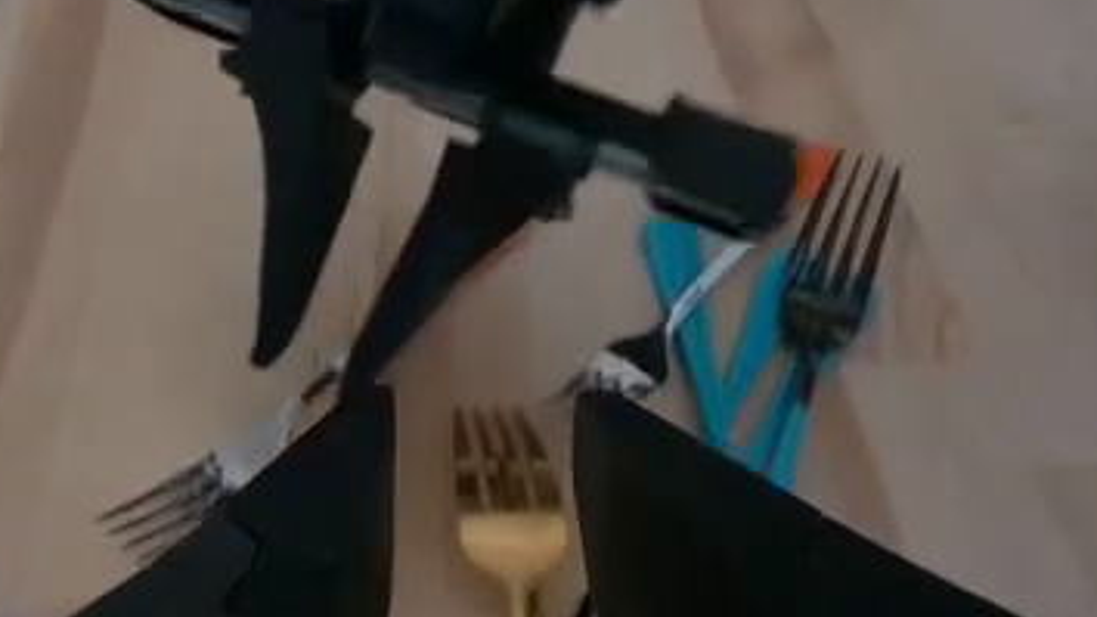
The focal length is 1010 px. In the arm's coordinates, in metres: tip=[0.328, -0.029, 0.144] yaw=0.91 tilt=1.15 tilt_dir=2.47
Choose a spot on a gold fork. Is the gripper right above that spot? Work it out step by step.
Gold fork: pixel (512, 541)
Where the gripper would land: below the image
Offset right in the image ~ 0.019 m
Offset up in the image ~ 0.065 m
Image right, in the arm's axes = (cos(yaw), sin(yaw)) = (cos(0.91), sin(0.91)) = (0.614, 0.790)
Image up, in the arm's axes = (-sin(yaw), cos(yaw)) = (-0.790, 0.614)
Move = offset right * image right + offset up * image up = 0.019 * (0.614, 0.790) + 0.065 * (-0.790, 0.614) = (-0.040, 0.055) m
Target = tip + move = (0.328, -0.029) + (-0.040, 0.055) = (0.288, 0.026) m
Length of the move = sqrt((-0.040)**2 + 0.055**2) = 0.068 m
Lined up (within 0.02 m)? 0.068 >= 0.02, so no
